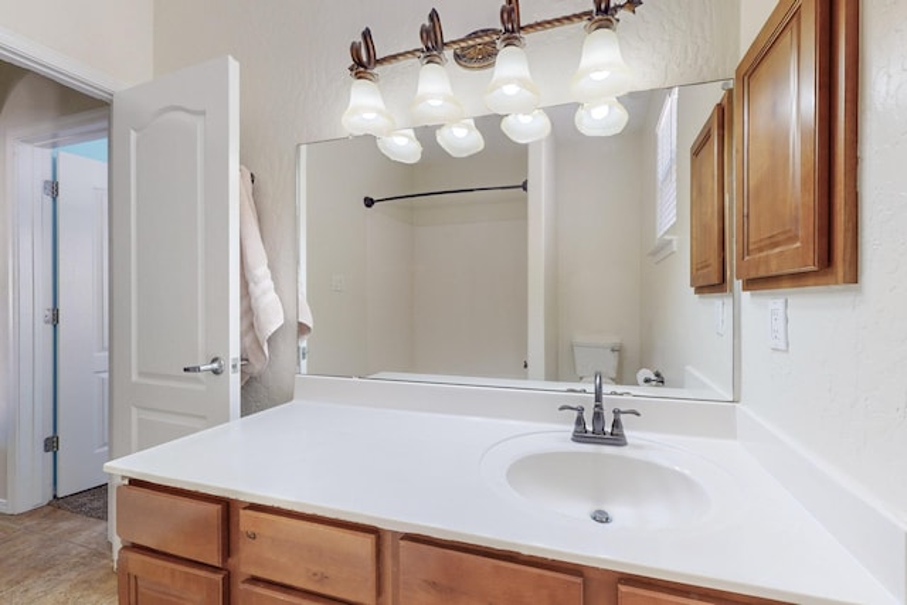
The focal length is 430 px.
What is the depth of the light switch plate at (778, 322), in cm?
86.4
